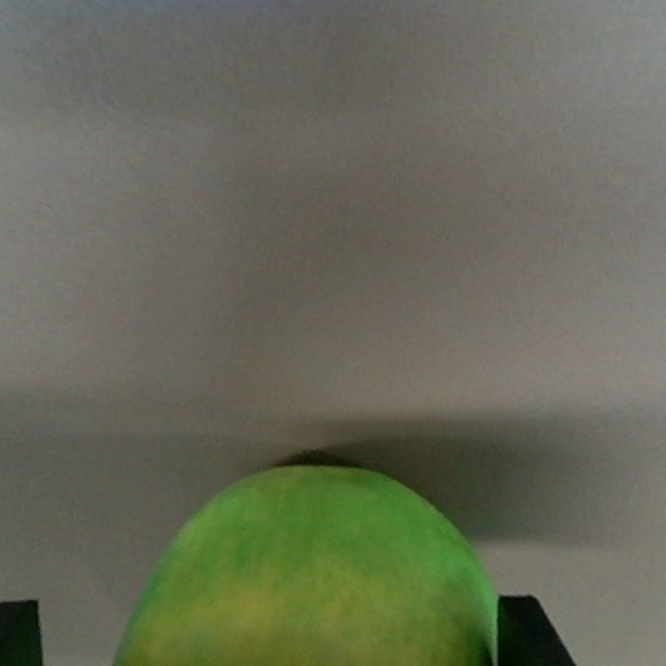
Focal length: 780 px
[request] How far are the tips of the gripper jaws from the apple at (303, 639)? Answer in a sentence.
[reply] The Euclidean distance from the gripper fingertips to the apple at (303, 639) is 3.9cm.
